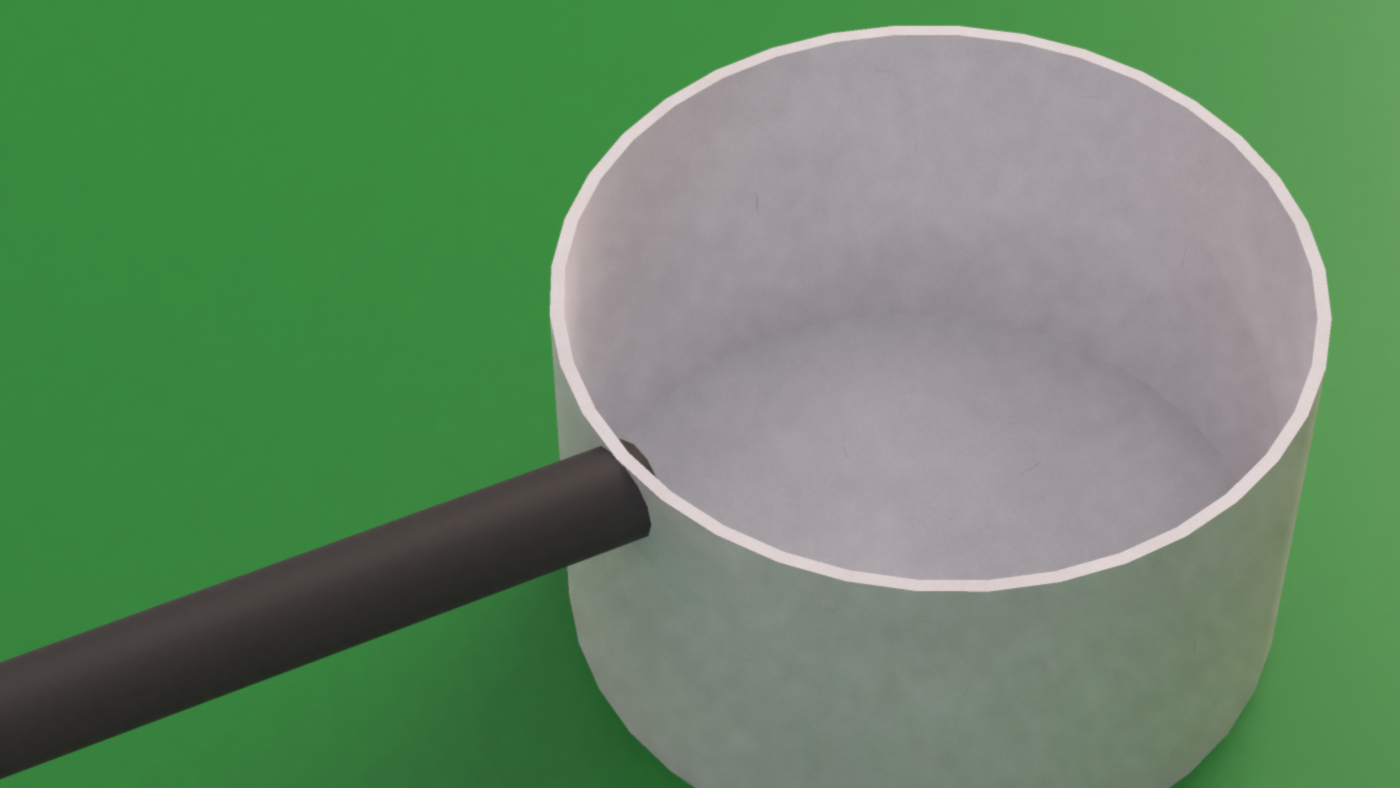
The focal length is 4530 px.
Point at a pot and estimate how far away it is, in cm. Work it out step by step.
Pixel: (867, 406)
Edges: (666, 99), (666, 766)
Span in the image = 766 - 99 = 667 px
Actual span ~ 15.0 cm
Distance = focal length * actual span / span in the image = 4530 * 15.0 / 667 = 101.9 cm
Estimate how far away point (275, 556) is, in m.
1.059
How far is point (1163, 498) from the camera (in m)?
1.066
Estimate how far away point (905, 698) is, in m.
0.957
